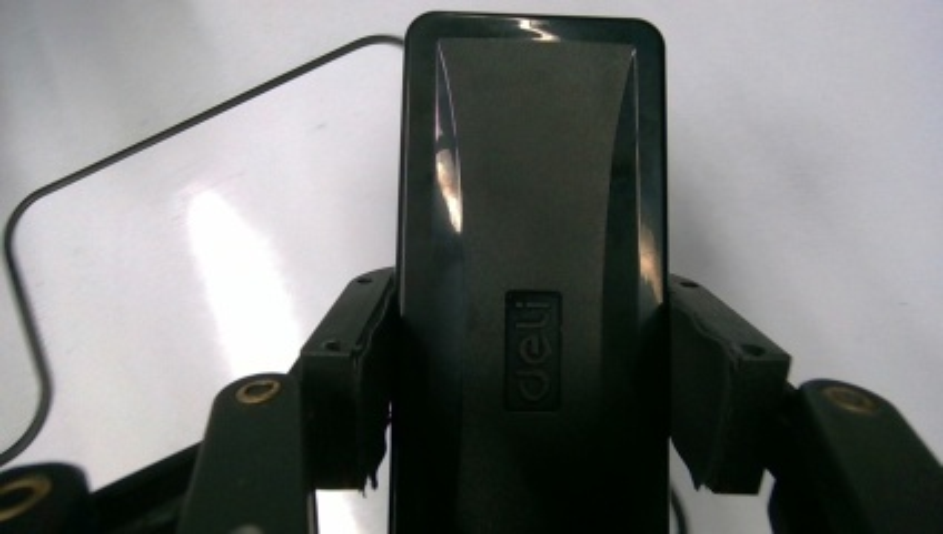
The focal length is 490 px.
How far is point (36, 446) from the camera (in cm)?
15.3
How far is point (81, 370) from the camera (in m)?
0.158
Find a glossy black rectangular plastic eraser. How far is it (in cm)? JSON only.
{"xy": [532, 394], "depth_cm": 7.6}
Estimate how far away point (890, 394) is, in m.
0.150
